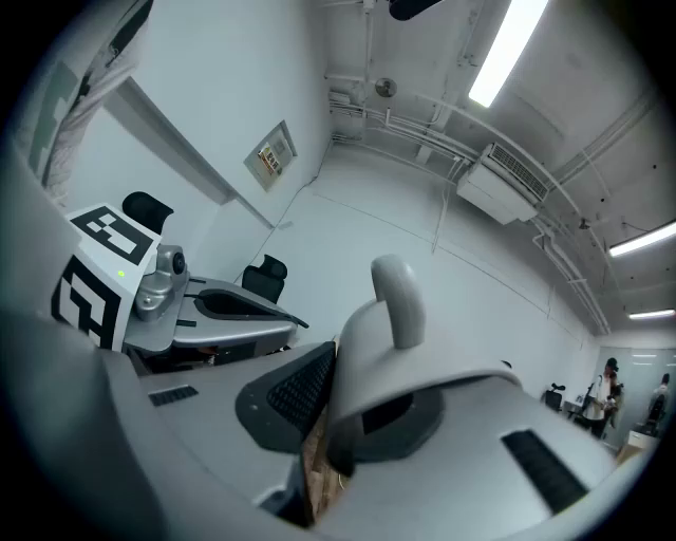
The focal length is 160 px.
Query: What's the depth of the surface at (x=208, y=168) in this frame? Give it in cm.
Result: 88
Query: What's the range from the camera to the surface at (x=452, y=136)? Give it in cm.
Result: 147
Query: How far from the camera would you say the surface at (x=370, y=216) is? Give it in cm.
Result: 190
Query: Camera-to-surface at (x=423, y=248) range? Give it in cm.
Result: 178
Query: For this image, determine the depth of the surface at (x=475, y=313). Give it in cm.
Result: 159
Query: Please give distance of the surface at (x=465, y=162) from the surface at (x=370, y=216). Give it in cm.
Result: 139
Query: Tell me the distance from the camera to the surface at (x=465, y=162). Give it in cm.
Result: 143
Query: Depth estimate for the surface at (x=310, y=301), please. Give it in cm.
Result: 176
